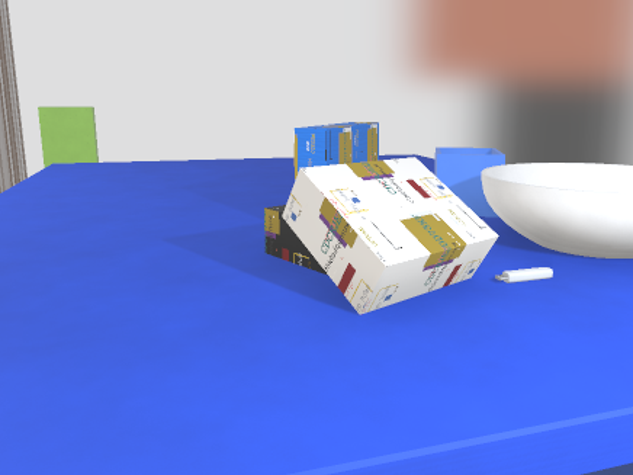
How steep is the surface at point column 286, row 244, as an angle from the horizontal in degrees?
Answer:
90
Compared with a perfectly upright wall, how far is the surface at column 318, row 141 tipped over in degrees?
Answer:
0
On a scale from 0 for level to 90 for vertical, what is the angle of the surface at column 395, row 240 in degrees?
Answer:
31
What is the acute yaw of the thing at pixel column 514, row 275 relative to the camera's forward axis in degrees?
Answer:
75
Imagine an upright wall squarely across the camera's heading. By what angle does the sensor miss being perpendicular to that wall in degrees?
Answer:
76
